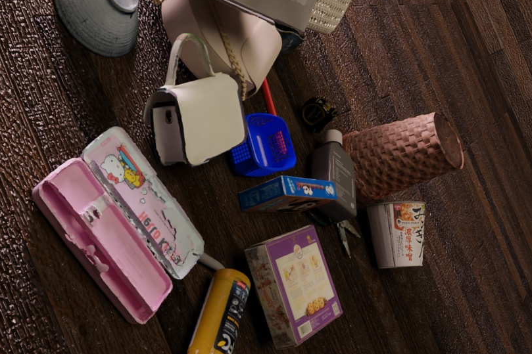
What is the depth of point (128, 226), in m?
0.694
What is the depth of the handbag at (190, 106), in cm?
84.5
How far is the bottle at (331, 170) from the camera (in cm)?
111.6
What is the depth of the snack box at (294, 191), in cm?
96.0
